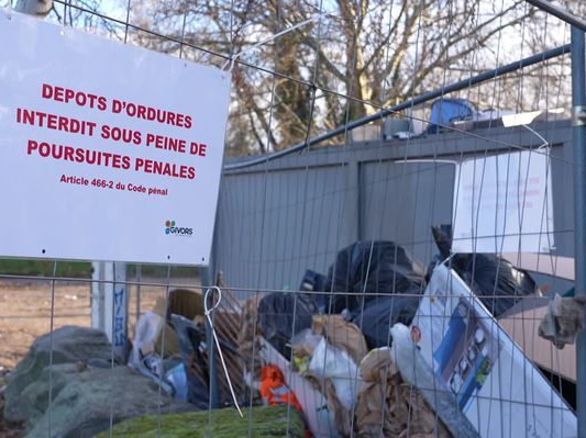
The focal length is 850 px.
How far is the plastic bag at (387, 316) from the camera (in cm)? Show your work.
Endpoints: (357, 325), (423, 289)
True size ~ 36.3 cm
Size in the image = sqrt((423 - 357)**2 + (325 - 289)**2) = 75 px
Depth = focal length * true size / size in the image = 850 * 36.3 / 75 = 411.4 cm
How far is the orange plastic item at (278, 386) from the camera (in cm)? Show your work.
Endpoints: (272, 364), (298, 411)
True size ~ 27.7 cm
Size in the image = sqrt((298 - 272)**2 + (411 - 364)**2) = 54 px
Depth = focal length * true size / size in the image = 850 * 27.7 / 54 = 436.0 cm
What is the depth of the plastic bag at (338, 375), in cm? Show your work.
Endpoints: (321, 336), (352, 409)
True size ~ 35.3 cm
Size in the image = sqrt((352 - 321)**2 + (409 - 336)**2) = 79 px
Depth = focal length * true size / size in the image = 850 * 35.3 / 79 = 379.8 cm
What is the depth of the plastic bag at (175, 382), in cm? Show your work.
Endpoints: (179, 362), (185, 401)
True size ~ 26.7 cm
Size in the image = sqrt((185 - 179)**2 + (401 - 362)**2) = 39 px
Depth = focal length * true size / size in the image = 850 * 26.7 / 39 = 581.9 cm
